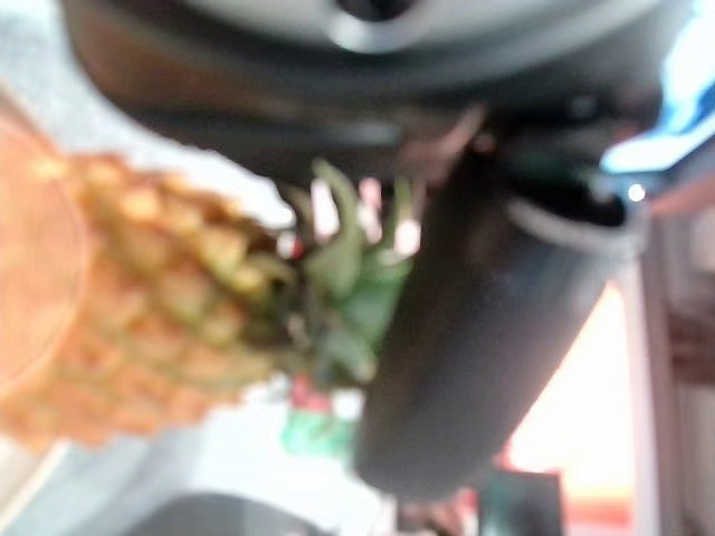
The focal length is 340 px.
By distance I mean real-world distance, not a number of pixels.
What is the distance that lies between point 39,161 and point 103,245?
0.130 feet

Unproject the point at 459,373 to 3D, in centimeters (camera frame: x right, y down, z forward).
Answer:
(1.7, 1.8, 6.8)

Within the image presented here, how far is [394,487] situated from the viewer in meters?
0.092

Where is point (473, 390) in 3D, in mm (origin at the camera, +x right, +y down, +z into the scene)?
(20, 22, 69)

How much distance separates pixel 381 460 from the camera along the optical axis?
3.51 inches

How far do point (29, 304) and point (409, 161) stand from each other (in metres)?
0.156

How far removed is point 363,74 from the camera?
0.042 metres

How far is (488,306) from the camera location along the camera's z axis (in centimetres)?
5.9

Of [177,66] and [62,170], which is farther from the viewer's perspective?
[62,170]

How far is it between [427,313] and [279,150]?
0.131 feet

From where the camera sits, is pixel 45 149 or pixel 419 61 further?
pixel 45 149

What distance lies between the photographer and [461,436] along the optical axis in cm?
7.8

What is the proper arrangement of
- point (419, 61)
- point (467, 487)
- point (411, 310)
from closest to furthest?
point (419, 61) < point (411, 310) < point (467, 487)

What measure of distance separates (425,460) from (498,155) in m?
0.072

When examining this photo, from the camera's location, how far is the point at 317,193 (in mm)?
95

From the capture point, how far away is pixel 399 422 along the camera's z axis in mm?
82

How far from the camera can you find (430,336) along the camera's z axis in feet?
0.216
